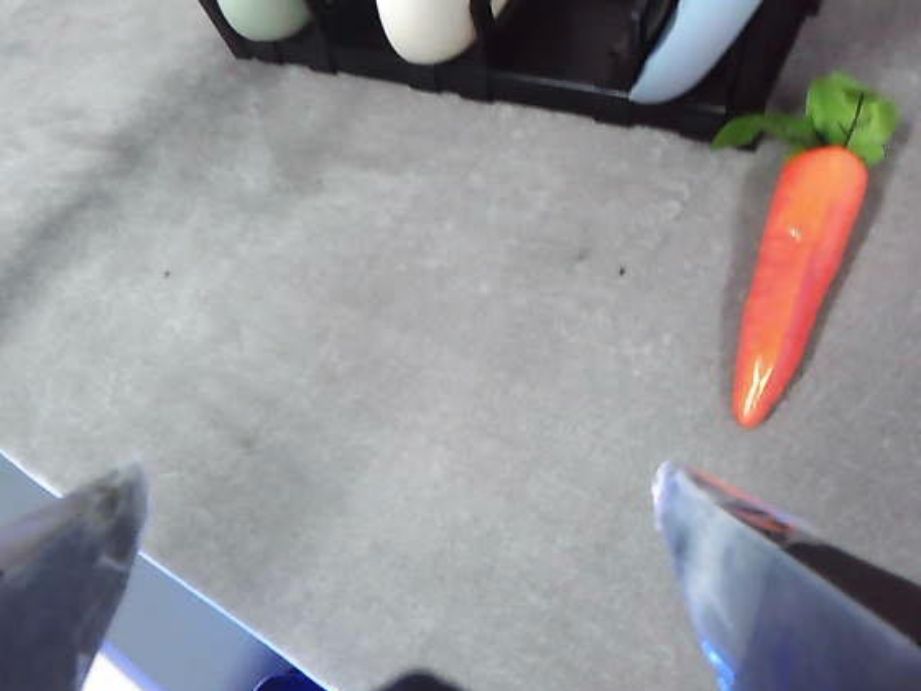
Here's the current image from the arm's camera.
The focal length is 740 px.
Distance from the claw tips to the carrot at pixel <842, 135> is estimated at 0.34 metres.
